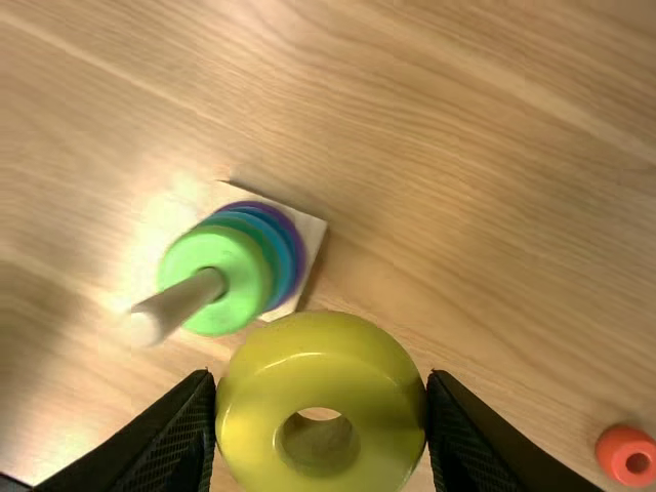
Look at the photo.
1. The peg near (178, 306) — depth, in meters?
About 0.134 meters
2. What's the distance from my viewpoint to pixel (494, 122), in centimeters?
About 28.5 centimeters
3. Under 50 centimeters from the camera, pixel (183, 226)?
Yep
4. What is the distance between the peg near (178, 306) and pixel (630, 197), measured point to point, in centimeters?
About 32.1 centimeters
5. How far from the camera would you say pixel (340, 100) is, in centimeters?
About 28.6 centimeters
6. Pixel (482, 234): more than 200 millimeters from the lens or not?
Yep
